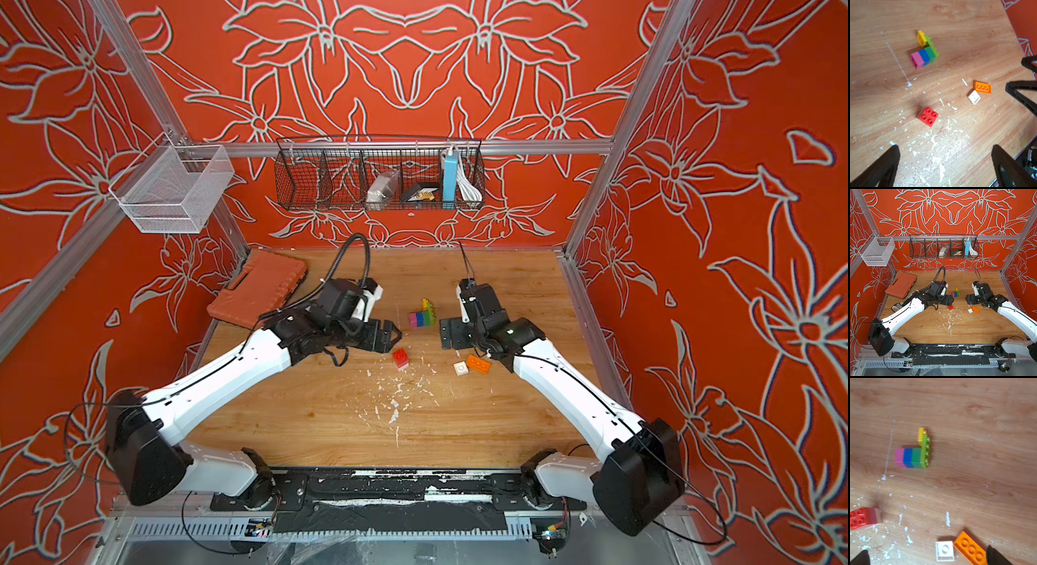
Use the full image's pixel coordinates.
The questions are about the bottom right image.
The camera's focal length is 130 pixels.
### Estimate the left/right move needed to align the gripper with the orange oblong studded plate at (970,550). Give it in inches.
right by 3.0 inches

